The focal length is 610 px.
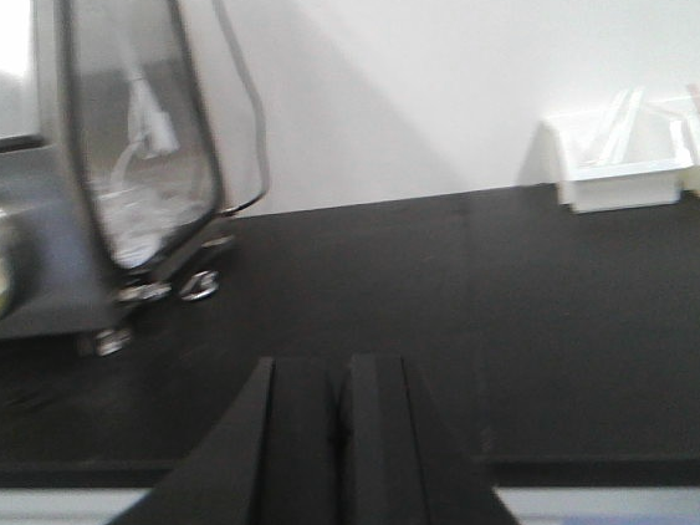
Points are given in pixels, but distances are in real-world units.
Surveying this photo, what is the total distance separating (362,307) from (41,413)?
0.339 metres

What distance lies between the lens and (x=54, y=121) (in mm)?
616

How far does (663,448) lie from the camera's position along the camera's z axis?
404mm

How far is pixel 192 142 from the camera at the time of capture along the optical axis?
0.956m

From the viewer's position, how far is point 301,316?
2.297 ft

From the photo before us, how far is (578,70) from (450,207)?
0.993 feet

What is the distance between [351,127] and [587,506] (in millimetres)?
811

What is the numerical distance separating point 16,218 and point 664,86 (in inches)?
37.68

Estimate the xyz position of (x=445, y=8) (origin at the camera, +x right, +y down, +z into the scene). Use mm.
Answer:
(157, -418, 1003)

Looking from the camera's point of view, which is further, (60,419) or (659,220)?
(659,220)

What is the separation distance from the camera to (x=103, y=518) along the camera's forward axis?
49.1cm

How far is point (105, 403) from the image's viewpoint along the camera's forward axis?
0.590 m

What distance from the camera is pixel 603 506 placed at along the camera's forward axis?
40.9 cm

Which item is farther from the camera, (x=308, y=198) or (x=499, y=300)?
(x=308, y=198)

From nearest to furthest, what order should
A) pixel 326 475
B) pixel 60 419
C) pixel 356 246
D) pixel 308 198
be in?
pixel 326 475, pixel 60 419, pixel 356 246, pixel 308 198

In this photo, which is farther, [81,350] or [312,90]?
[312,90]

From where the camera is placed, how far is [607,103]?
3.350 ft

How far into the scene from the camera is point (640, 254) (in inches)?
27.74

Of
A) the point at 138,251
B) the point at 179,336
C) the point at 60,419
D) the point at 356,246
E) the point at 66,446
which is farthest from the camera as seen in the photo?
the point at 356,246

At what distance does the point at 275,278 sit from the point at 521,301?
13.43 inches

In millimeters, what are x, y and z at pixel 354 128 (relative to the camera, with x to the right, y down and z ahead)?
(9, -241, 1099)

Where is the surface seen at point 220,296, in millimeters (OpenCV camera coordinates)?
(-170, 45, 807)

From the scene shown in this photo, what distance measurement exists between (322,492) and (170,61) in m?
0.932
